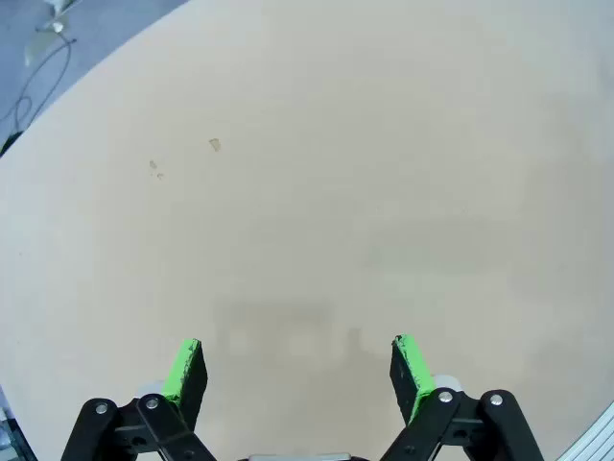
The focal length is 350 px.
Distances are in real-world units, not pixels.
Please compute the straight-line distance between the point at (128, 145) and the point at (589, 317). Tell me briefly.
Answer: Best guess: 45.2 cm.
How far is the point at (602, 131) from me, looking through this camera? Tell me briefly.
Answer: 24.4 cm or so.
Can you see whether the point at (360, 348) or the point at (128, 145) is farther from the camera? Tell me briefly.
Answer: The point at (128, 145) is further away.
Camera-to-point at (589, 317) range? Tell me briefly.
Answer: It's about 23.3 cm away.
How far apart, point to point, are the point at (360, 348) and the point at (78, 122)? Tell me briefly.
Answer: About 36.3 cm apart.
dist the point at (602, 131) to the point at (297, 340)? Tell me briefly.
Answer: 35.3 cm or so.
